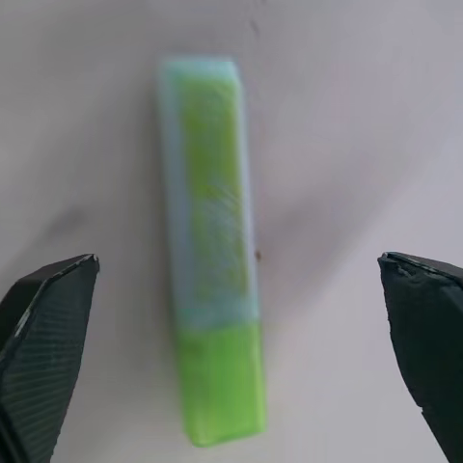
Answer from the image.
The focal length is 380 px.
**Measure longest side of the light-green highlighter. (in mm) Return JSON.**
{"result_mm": 108}

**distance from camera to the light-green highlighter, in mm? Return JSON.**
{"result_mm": 105}

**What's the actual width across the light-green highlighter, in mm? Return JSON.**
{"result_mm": 24}

